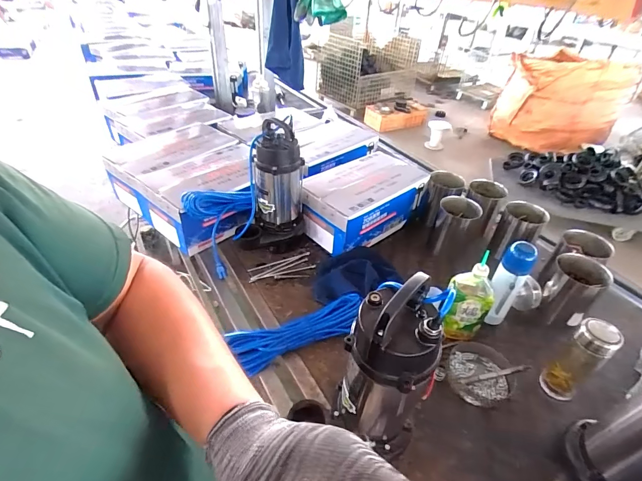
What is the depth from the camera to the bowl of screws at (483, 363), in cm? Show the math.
Opposite edges: (445, 376), (515, 376)
Actual size across the line of sight ≈ 15.5 cm
Apparent size = 515 − 445 = 70 px
Focal length ≈ 350 px
Depth = focal length × actual size / apparent size = 350 × 15.5 / 70 = 77.5 cm
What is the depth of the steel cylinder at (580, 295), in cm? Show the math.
Opposite edges: (589, 257), (557, 328)
Actual size across the line of sight ≈ 20.3 cm
Apparent size = √((589 − 557)² + (328 − 257)²) = 78 px
Depth = focal length × actual size / apparent size = 350 × 20.3 / 78 = 91.1 cm
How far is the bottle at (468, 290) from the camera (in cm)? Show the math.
Opposite edges: (485, 251), (472, 337)
Actual size across the line of sight ≈ 20.6 cm
Apparent size = √((485 − 472)² + (337 − 251)²) = 87 px
Depth = focal length × actual size / apparent size = 350 × 20.6 / 87 = 82.9 cm
